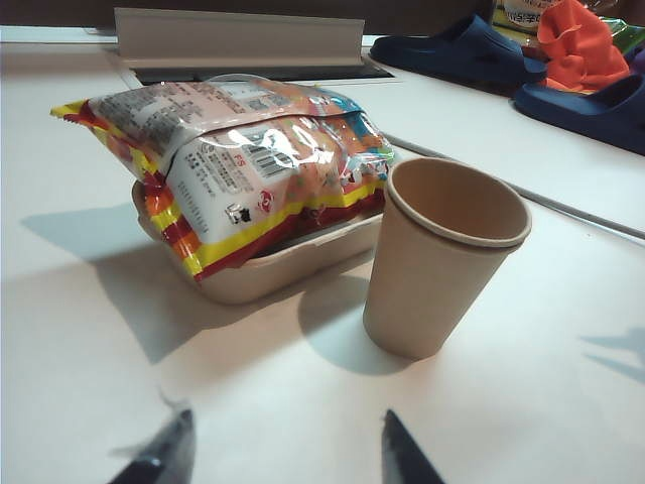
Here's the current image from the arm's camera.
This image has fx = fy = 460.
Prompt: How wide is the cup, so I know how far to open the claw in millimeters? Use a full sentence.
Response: Measured across, the cup comes to 60 millimeters.

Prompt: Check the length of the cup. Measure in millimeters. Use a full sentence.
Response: Lengthwise, the cup comes in at around 110 millimeters.

